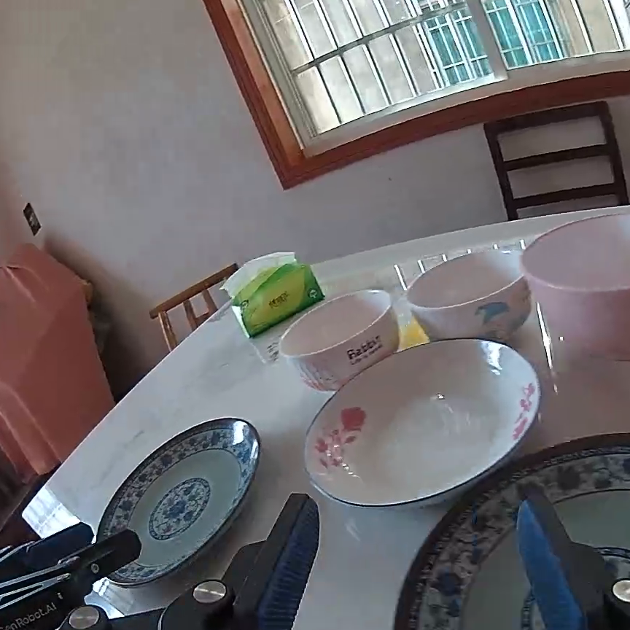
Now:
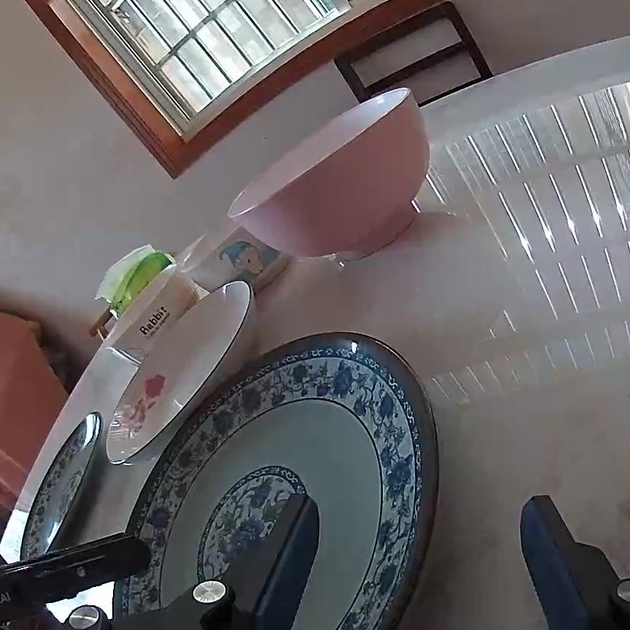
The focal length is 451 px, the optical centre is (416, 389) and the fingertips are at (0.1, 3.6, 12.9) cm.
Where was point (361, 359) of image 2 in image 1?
out of view
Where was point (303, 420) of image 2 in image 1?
out of view
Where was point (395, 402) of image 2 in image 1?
out of view
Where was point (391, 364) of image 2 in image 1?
out of view
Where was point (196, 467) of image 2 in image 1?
[496, 534]
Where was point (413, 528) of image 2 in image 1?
out of view
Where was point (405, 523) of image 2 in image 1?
out of view
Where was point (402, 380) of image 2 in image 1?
out of view
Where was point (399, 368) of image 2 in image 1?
out of view
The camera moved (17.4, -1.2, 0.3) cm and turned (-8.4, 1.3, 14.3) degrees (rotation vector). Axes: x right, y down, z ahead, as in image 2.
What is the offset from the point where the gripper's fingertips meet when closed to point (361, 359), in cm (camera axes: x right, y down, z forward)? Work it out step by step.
Same point in image 1: out of view, so can't triangulate
Depth ≈ 19.1 cm
Right of the camera = (x - centre x) · depth / focal length = (361 - 416) · 19.1 / 451 = -2.3 cm
Down from the camera = (y - centre y) · depth / focal length = (359 - 389) · 19.1 / 451 = -1.3 cm
Offset = (right, down, depth) - fingertips = (-2.3, -1.3, 19.1) - (0.1, 3.6, 12.9) = (-2.4, -4.9, 6.2) cm
Is that point where the fingertips would close? no
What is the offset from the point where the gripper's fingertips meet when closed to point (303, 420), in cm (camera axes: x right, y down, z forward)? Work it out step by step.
Same point in image 1: out of view, so can't triangulate
Depth ≈ 20.7 cm
Right of the camera = (x - centre x) · depth / focal length = (303 - 416) · 20.7 / 451 = -5.2 cm
Down from the camera = (y - centre y) · depth / focal length = (420 - 389) · 20.7 / 451 = 1.4 cm
Offset = (right, down, depth) - fingertips = (-5.2, 1.4, 20.7) - (0.1, 3.6, 12.9) = (-5.3, -2.2, 7.8) cm
Is that point where the fingertips would close? no
